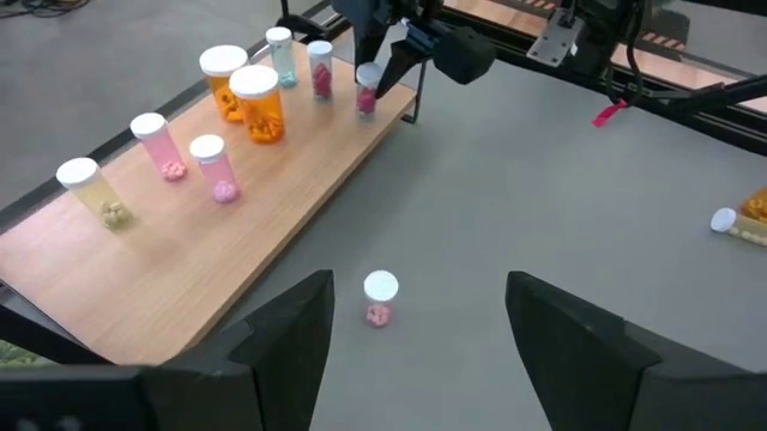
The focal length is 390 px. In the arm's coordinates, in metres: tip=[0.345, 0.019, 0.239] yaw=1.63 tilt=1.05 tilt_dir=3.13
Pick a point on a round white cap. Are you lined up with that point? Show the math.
Round white cap: pixel (381, 285)
Going straight down, the gripper lands: below the picture
Offset right in the picture: about 0.006 m
Offset up in the picture: about 0.098 m
Picture right, in the arm's axes = (cos(yaw), sin(yaw)) = (cos(1.63), sin(1.63)) = (-0.059, 0.998)
Picture up, in the arm's axes = (-sin(yaw), cos(yaw)) = (-0.998, -0.059)
Move = offset right * picture right + offset up * picture up = 0.006 * (-0.059, 0.998) + 0.098 * (-0.998, -0.059) = (-0.098, 0.000) m
New position = tip + move = (0.345, 0.019) + (-0.098, 0.000) = (0.247, 0.019) m
Length of the move = sqrt((-0.098)^2 + 0.000^2) = 0.098 m
Lined up (within 0.02 m)? 0.098 >= 0.02, so no
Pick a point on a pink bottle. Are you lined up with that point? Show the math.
Pink bottle: pixel (150, 131)
Going straight down, the gripper lands: below the picture
Offset right in the picture: about -0.191 m
Offset up in the picture: about 0.206 m
Picture right, in the arm's axes = (cos(yaw), sin(yaw)) = (cos(1.63), sin(1.63)) = (-0.059, 0.998)
Picture up, in the arm's axes = (-sin(yaw), cos(yaw)) = (-0.998, -0.059)
Move = offset right * picture right + offset up * picture up = -0.191 * (-0.059, 0.998) + 0.206 * (-0.998, -0.059) = (-0.194, -0.203) m
New position = tip + move = (0.345, 0.019) + (-0.194, -0.203) = (0.151, -0.184) m
Length of the move = sqrt((-0.194)^2 + (-0.203)^2) = 0.281 m
Lined up (within 0.02 m)? 0.281 >= 0.02, so no
